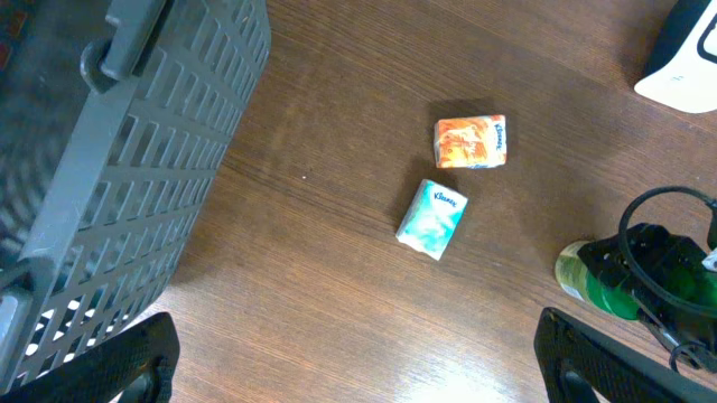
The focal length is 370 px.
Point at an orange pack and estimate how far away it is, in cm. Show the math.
Location: (472, 144)
Edge pixels: (434, 145), (506, 140)
Apparent span = sqrt((506 - 434)**2 + (145 - 140)**2) = 72 px
True span ~ 7.8 cm
Depth = focal length * true span / apparent span = 370 * 7.8 / 72 = 40.1 cm
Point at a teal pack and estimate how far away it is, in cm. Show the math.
Location: (434, 214)
Edge pixels: (416, 250), (447, 188)
Apparent span = sqrt((447 - 416)**2 + (250 - 188)**2) = 69 px
True span ~ 7.5 cm
Depth = focal length * true span / apparent span = 370 * 7.5 / 69 = 40.2 cm
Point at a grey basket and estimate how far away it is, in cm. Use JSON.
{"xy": [101, 206], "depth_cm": 19.5}
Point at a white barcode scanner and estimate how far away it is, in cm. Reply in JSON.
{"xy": [678, 84], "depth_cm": 38.4}
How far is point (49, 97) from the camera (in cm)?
39.7
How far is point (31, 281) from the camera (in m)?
0.174
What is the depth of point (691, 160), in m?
0.430
